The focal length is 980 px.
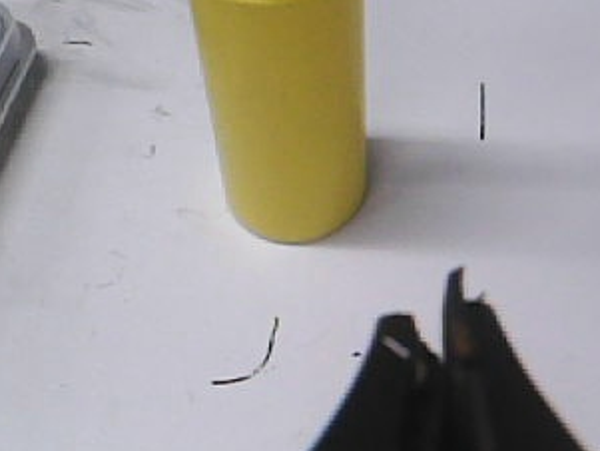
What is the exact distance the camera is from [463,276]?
0.416m

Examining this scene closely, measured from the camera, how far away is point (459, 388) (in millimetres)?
94

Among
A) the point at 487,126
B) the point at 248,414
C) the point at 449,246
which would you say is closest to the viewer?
the point at 248,414

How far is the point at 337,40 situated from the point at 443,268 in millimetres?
125

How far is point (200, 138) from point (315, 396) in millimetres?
144

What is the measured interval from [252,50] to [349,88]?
5.0 cm

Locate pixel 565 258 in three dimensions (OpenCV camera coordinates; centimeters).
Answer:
(11.4, 1.5, 41.8)

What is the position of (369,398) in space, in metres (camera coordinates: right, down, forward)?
(0.007, 0.016, 0.093)

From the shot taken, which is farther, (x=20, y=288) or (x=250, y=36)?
(x=20, y=288)

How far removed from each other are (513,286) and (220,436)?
0.132 meters

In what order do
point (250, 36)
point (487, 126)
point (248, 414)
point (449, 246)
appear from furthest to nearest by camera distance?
1. point (487, 126)
2. point (449, 246)
3. point (248, 414)
4. point (250, 36)

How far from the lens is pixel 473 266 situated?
0.419 m

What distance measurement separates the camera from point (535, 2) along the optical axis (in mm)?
513

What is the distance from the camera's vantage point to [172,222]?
0.442 metres

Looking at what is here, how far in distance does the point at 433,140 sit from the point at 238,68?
0.147 meters

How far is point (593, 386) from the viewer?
38.3cm

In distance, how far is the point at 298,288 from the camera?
41.8cm

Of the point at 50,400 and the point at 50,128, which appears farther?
the point at 50,128

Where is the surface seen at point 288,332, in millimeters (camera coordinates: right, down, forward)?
(-4, 42, 406)

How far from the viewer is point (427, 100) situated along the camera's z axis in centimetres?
47.6

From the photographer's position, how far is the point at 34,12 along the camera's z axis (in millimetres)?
527

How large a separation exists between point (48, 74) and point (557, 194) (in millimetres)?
255

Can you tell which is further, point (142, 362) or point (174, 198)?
point (174, 198)
